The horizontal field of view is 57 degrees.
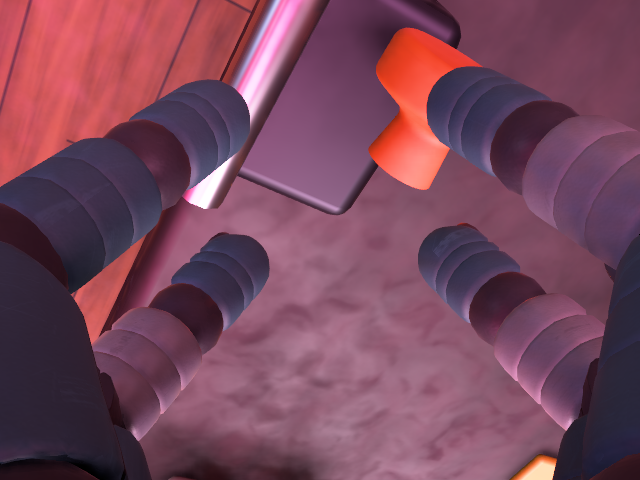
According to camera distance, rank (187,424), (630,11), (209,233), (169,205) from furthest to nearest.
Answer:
(187,424) → (209,233) → (630,11) → (169,205)

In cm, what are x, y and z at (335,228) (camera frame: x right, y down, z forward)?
(0.8, -0.6, 31.8)

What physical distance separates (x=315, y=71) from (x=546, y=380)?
0.138 meters

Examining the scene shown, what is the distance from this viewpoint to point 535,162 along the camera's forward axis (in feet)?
0.292

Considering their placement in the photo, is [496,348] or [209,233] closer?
[496,348]

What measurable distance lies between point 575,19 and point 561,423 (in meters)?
0.221

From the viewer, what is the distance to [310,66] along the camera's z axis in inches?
8.07

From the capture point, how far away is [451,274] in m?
0.125

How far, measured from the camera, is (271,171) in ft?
0.745

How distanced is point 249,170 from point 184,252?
108mm

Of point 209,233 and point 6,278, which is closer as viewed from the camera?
point 6,278

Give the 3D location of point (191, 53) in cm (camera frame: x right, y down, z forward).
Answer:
(-22.7, -32.9, 104.6)

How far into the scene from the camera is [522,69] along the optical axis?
27.7 centimetres

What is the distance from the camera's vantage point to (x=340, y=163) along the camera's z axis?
228mm

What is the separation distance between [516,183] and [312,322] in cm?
26.9

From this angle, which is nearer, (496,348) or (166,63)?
(496,348)

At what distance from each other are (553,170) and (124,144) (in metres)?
0.066

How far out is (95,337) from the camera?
55.33 inches

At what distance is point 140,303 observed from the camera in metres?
0.336

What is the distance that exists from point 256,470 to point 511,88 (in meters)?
0.396

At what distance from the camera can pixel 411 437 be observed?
43.1 centimetres

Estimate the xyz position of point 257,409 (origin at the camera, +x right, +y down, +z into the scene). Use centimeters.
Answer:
(-4.2, 11.3, 39.7)

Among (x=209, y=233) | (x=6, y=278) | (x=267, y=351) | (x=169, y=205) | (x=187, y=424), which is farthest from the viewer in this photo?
(x=187, y=424)
